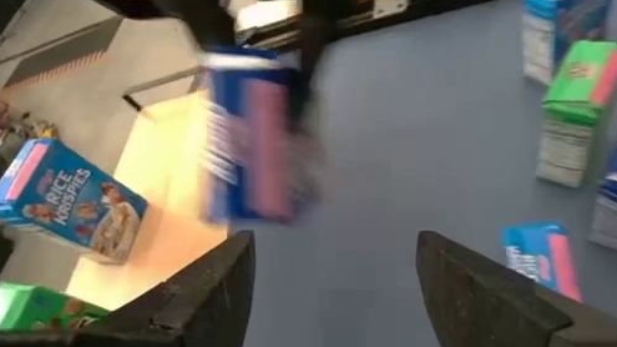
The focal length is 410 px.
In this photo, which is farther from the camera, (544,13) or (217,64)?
(544,13)

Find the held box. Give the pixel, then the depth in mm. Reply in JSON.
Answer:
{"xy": [253, 136], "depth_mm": 183}

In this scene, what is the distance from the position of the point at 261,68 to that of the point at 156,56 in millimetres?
2823

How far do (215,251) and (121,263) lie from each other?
357 mm

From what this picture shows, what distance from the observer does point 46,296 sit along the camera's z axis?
0.830ft

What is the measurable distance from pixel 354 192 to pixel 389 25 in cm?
30.0

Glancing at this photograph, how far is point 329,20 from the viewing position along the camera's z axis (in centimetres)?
19.8

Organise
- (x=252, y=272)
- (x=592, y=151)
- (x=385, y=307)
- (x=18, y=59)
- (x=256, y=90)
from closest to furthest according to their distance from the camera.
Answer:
(x=252, y=272)
(x=256, y=90)
(x=592, y=151)
(x=385, y=307)
(x=18, y=59)

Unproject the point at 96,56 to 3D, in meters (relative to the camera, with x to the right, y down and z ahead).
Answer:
(-1.671, -0.919, 3.136)

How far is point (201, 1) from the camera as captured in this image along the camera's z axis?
0.19 meters

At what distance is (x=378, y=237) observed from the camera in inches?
18.11

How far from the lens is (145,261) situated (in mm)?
388

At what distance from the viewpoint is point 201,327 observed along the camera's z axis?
6.5 centimetres

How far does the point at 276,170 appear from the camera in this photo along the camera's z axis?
188 millimetres

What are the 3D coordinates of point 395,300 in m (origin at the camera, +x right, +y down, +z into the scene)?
(0.089, 0.130, 0.415)

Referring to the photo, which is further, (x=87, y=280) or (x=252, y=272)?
(x=87, y=280)

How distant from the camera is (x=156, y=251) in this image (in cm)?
38.9

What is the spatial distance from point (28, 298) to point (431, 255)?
0.26 metres
